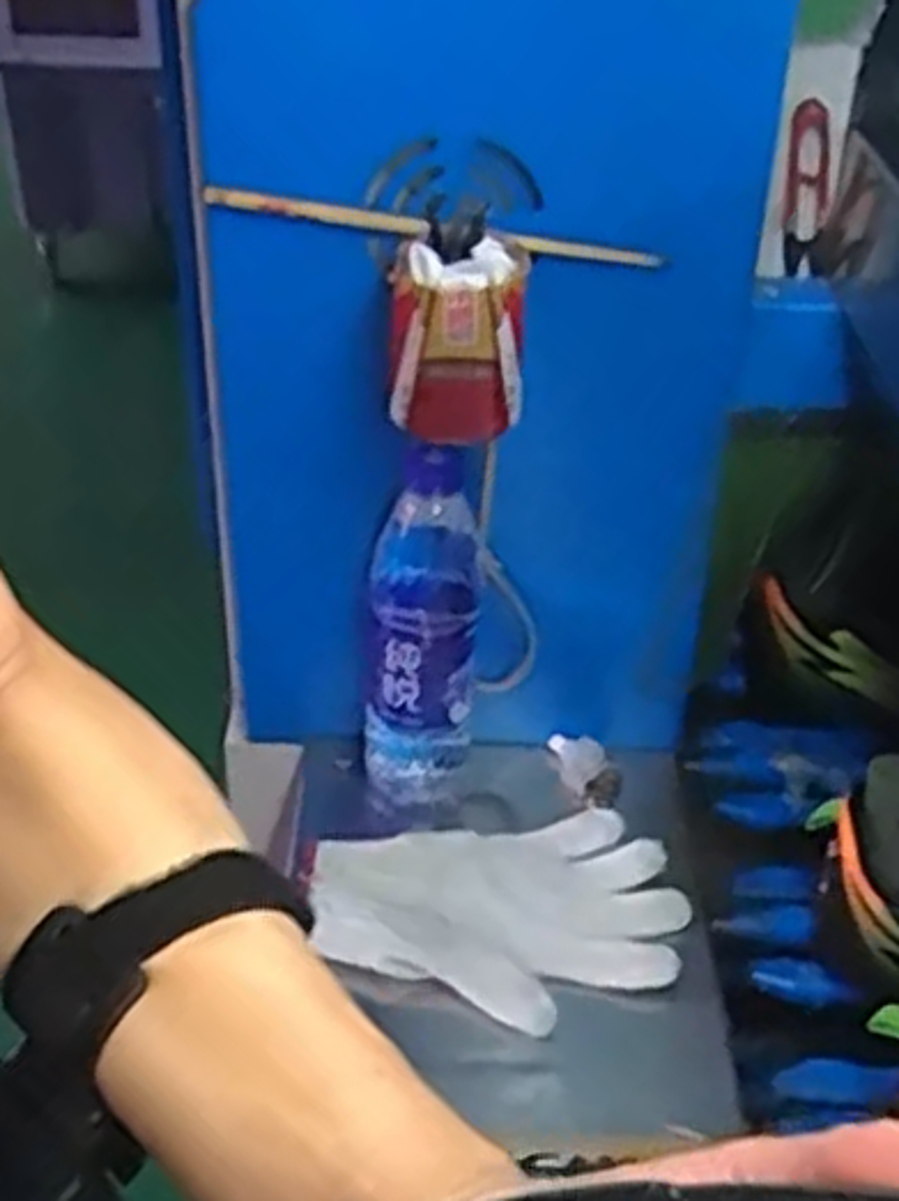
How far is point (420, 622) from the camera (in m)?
0.786
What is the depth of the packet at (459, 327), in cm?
70.1
